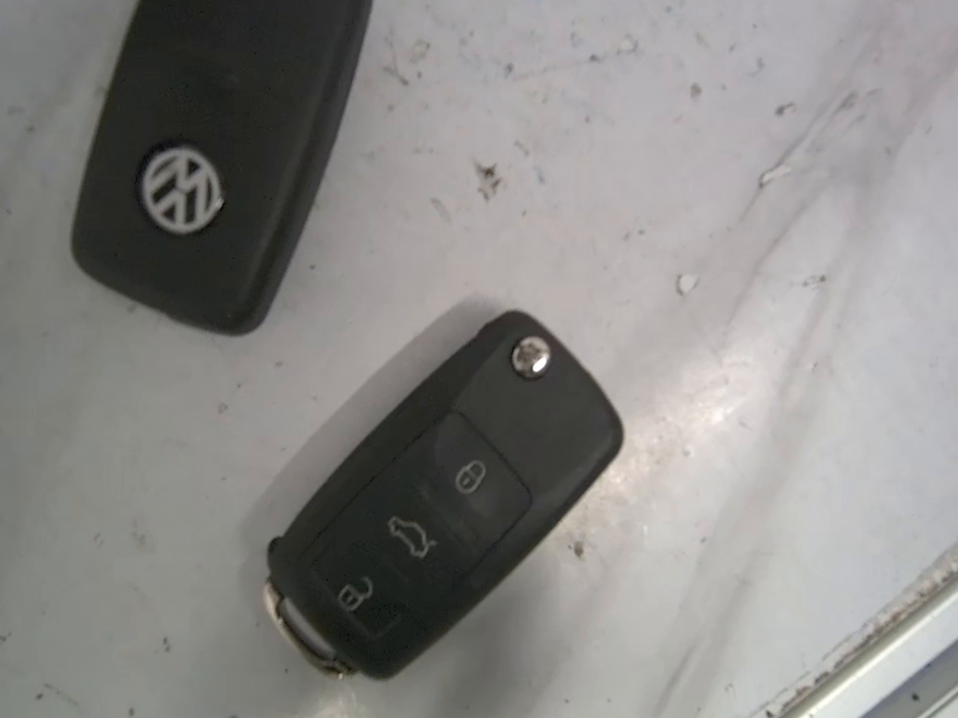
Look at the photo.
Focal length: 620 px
how big is the black car key at (473, 466) lengthwise Answer: In the real world, the longest dimension of the black car key at (473, 466) is about 7.1 centimetres.
